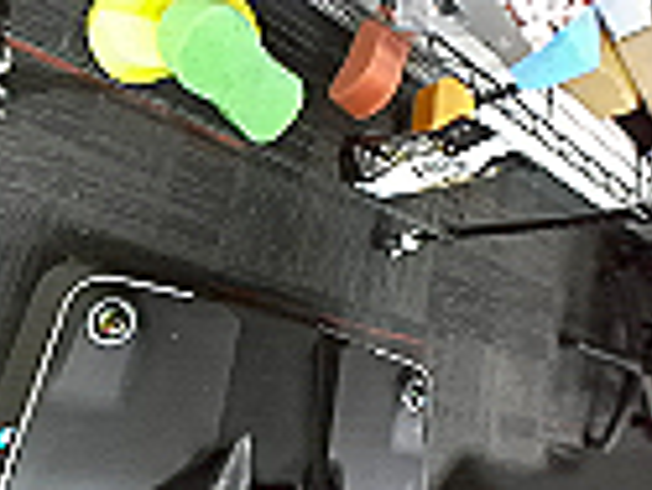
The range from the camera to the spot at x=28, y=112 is 0.74 m.
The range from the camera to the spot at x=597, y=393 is 1.84 m.
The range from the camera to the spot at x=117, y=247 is 0.81 m.
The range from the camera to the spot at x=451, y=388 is 1.33 m.
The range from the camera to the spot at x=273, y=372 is 0.72 m.
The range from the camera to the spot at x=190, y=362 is 0.60 m.
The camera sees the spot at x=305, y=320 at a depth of 1.05 m.
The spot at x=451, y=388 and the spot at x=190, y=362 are 0.94 m apart.
